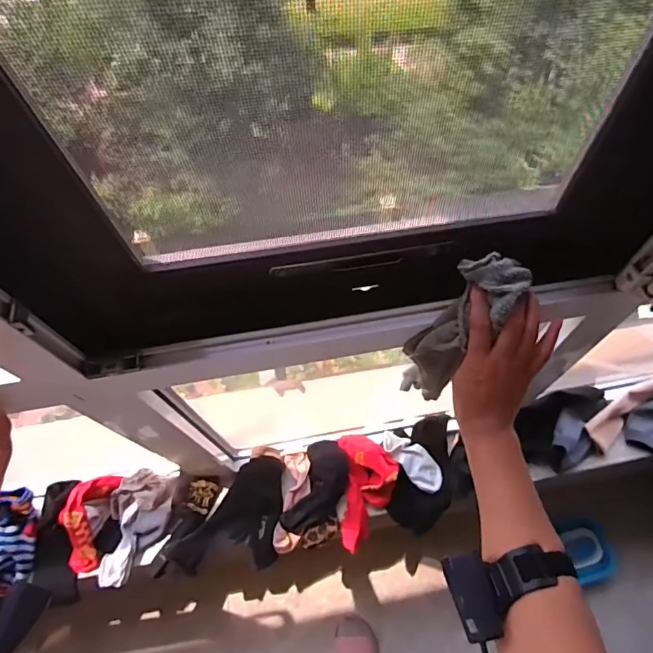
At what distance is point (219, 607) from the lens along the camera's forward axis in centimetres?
124.6

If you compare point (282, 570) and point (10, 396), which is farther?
point (282, 570)

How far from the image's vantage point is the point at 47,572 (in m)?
0.894

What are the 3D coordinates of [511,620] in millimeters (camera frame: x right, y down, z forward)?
(157, 249, 364)

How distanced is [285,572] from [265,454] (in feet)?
1.812

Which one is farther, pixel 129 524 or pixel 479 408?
pixel 129 524

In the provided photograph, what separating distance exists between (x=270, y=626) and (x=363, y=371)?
75.8cm

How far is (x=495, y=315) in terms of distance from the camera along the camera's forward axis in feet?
1.460

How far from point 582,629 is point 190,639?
120.6 centimetres

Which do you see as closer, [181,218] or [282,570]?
[181,218]

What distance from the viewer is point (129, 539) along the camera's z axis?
886 millimetres

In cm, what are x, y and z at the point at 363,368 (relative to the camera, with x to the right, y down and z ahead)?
(8.8, 10.2, 105.5)

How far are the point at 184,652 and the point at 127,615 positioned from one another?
0.180 m

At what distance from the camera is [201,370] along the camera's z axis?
0.550 meters

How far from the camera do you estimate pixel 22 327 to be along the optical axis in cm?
38.3

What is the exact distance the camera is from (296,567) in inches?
49.81

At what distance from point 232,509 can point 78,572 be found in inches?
11.60

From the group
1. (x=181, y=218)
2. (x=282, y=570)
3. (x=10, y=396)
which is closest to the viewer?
(x=10, y=396)

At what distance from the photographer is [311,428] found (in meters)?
1.062

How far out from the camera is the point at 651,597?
1246 mm

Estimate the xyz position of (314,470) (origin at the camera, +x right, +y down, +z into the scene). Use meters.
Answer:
(-0.020, 0.289, 0.912)

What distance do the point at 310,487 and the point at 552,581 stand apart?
1.997 ft

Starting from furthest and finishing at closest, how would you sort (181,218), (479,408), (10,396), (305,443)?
(305,443) → (181,218) → (10,396) → (479,408)
